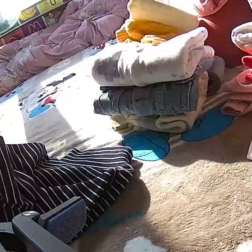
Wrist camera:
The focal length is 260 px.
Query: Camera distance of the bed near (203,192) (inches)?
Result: 13.6 inches from the camera.
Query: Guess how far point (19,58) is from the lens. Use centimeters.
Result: It's roughly 162.4 centimeters from the lens.
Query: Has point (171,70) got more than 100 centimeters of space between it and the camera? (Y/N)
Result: N
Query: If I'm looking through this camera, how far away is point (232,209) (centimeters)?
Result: Around 30.4 centimeters.
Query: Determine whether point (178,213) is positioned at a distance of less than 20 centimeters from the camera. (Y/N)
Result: N
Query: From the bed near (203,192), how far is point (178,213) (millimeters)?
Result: My estimate is 46 millimeters.
